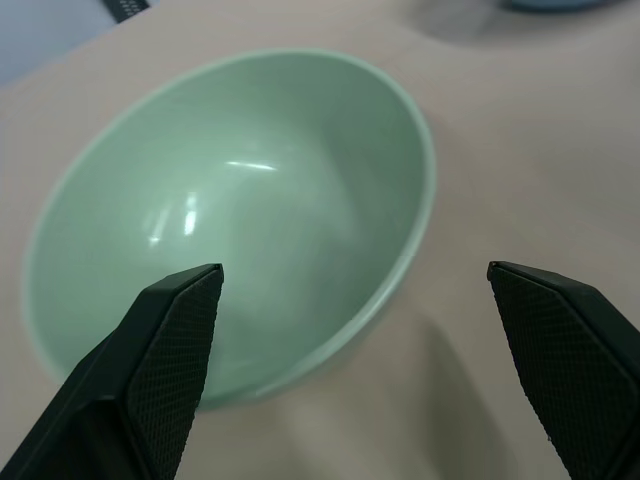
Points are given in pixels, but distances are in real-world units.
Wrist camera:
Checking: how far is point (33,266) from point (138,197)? It's about 5.4 centimeters.
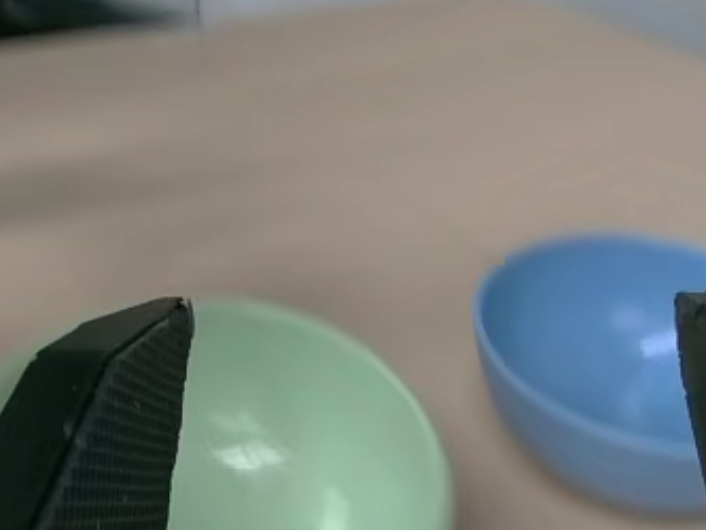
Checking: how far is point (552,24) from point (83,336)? It's about 81.0 centimeters.
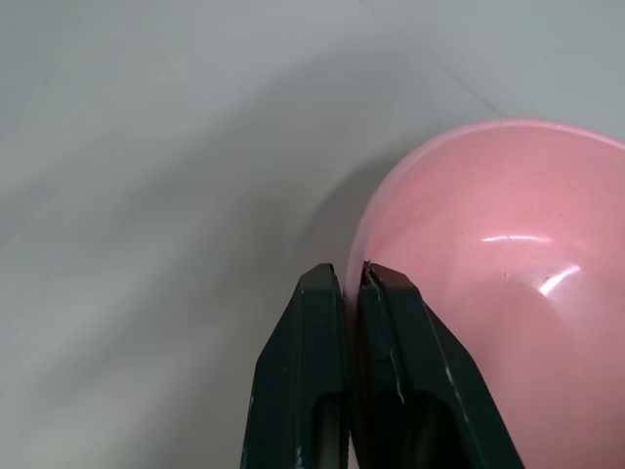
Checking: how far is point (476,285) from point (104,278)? It's about 12.9 centimeters.
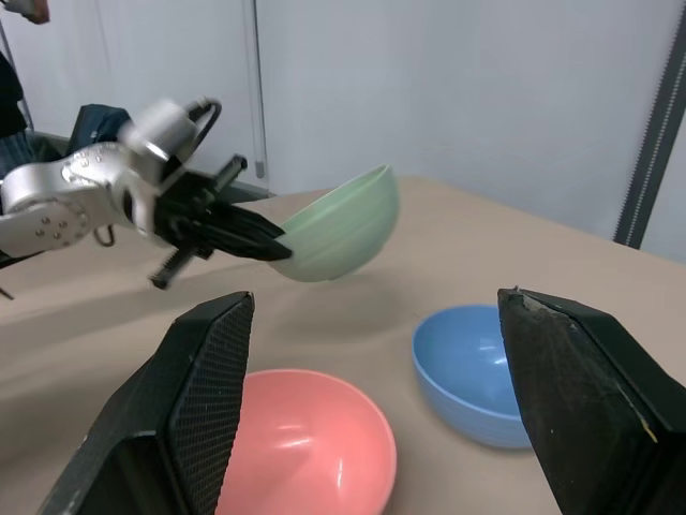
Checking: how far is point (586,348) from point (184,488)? It's about 6.6 centimeters.
